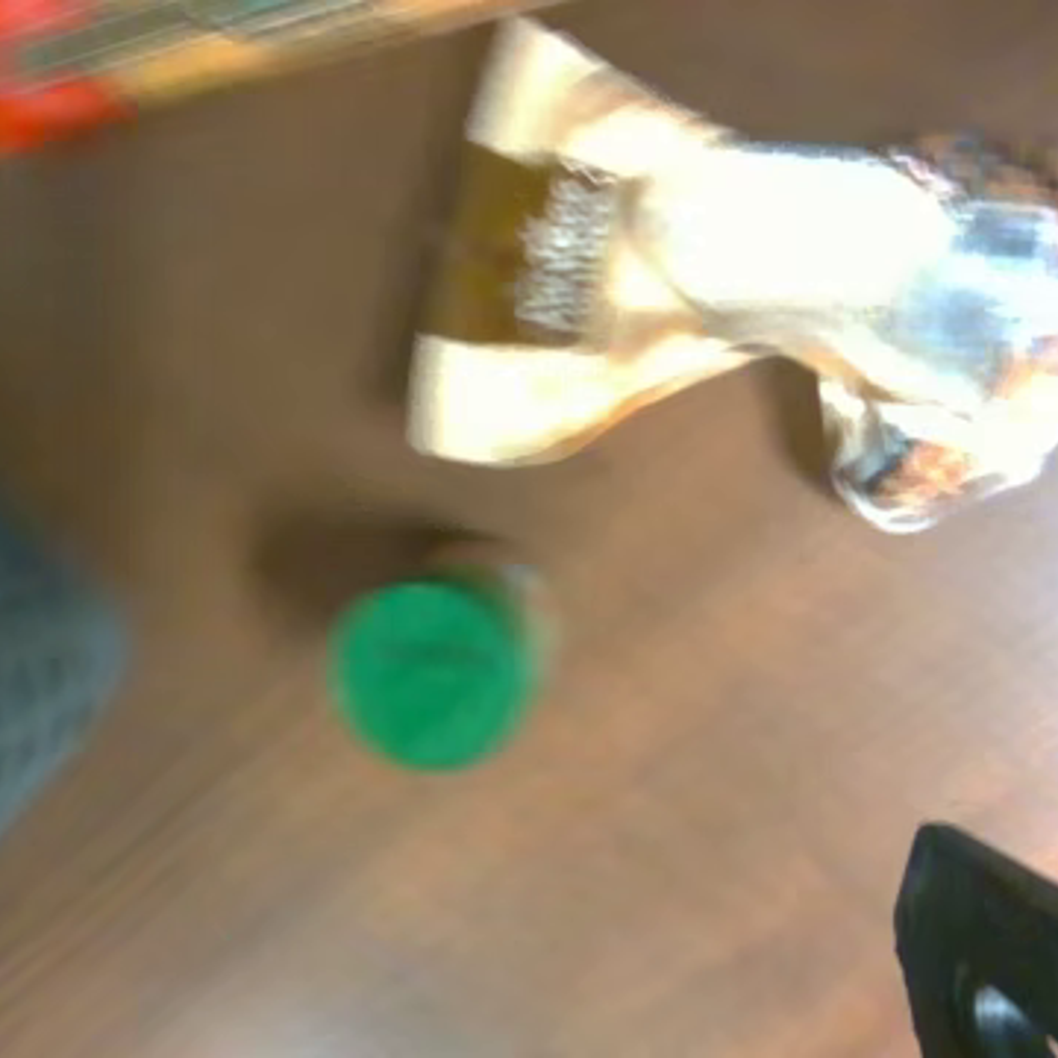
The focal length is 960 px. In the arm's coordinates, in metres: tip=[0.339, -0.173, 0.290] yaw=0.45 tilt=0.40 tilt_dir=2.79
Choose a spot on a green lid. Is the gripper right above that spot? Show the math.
Green lid: pixel (436, 665)
Where the gripper would land: (626, 510)
Offset right in the image ≈ -0.054 m
Offset up in the image ≈ -0.044 m
Image right, in the arm's axes = (cos(yaw), sin(yaw)) = (cos(0.45), sin(0.45)) = (0.900, 0.435)
Image up, in the arm's axes = (-sin(yaw), cos(yaw)) = (-0.435, 0.900)
Move = offset right · image right + offset up · image up = -0.054 · (0.900, 0.435) + (-0.044) · (-0.435, 0.900) = (-0.029, -0.063) m
Target = tip + move = (0.339, -0.173) + (-0.029, -0.063) = (0.310, -0.236) m
Distance to move = √((-0.029)² + (-0.063)²) = 0.069 m
Lined up (within 0.02 m)? 0.069 ≥ 0.02, so no
